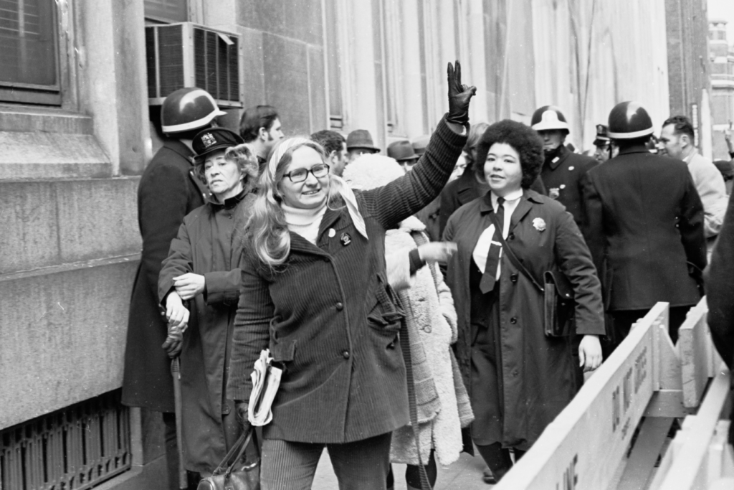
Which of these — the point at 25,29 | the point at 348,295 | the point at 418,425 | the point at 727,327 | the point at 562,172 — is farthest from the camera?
the point at 562,172

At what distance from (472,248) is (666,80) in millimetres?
53463

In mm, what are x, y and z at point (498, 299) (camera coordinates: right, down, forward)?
(687, 285, 5660)

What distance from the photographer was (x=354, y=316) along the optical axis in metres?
4.08

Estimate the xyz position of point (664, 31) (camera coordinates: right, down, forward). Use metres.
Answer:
(15.48, -11.11, 56.34)

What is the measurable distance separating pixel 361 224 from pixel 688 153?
18.3 feet

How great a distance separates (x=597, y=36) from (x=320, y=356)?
94.6 feet

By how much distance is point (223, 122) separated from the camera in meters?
7.74

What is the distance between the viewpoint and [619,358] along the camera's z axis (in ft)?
13.9

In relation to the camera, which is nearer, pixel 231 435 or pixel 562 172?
pixel 231 435

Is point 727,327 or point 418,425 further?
point 418,425

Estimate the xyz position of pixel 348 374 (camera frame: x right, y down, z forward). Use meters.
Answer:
(-0.07, 0.48, 4.04)

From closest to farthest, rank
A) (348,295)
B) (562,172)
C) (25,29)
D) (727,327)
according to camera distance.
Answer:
1. (727,327)
2. (348,295)
3. (25,29)
4. (562,172)

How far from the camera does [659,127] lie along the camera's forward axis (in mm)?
48031

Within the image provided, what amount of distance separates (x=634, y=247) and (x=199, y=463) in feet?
10.8

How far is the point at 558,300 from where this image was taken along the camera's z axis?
5.65m

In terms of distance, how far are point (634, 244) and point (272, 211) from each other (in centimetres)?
365

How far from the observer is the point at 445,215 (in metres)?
7.77

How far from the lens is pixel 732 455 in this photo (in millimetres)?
3285

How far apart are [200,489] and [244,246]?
1.13 m

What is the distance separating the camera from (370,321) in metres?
4.10

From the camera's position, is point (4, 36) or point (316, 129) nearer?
point (4, 36)

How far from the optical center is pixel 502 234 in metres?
5.72
